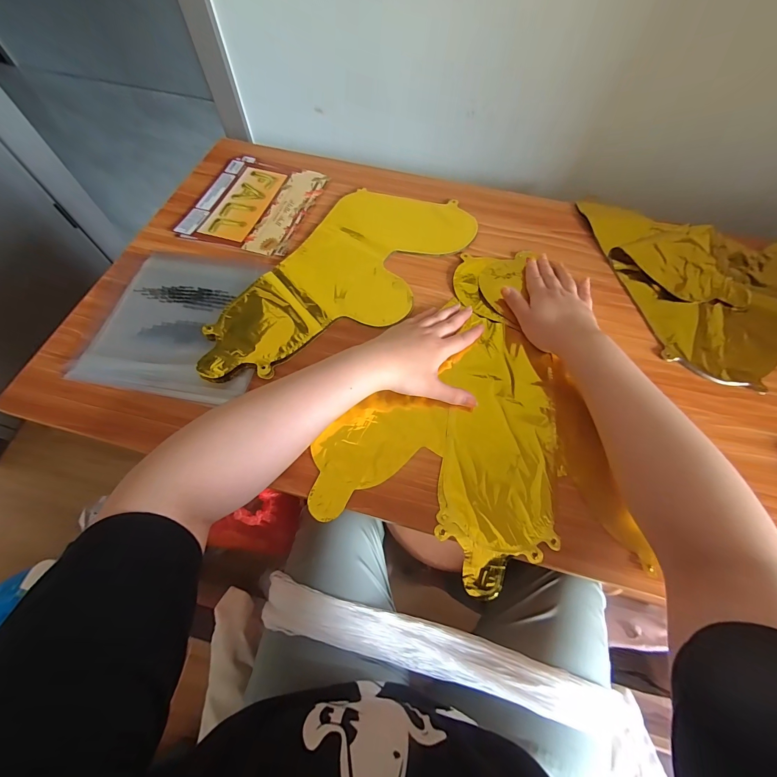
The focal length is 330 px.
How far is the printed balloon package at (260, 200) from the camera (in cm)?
53.3
